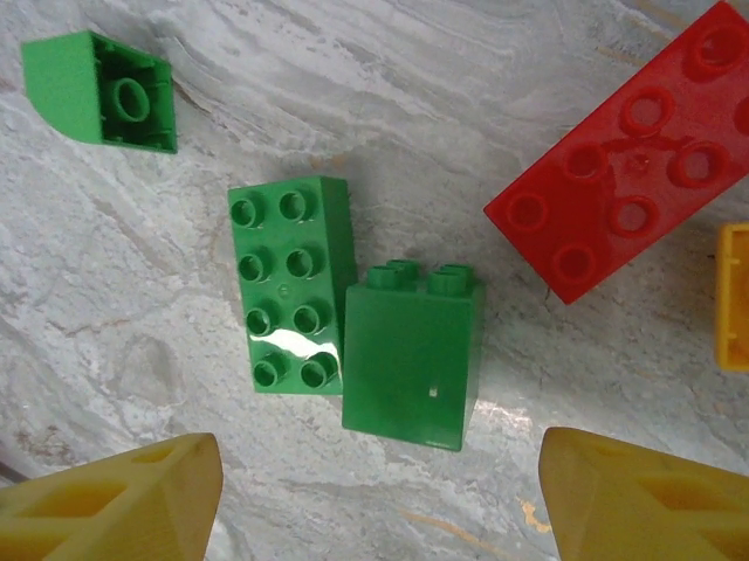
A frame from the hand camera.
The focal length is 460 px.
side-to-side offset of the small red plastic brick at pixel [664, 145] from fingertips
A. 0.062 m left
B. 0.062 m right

B

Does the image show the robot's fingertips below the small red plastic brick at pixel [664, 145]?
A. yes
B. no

A

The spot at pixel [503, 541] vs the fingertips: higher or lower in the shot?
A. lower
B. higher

A

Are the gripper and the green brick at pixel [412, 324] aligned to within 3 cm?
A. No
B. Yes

B

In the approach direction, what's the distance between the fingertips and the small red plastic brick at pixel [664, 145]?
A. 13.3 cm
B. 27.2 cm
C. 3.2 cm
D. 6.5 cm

C

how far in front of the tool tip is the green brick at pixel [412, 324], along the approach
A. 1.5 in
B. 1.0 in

B

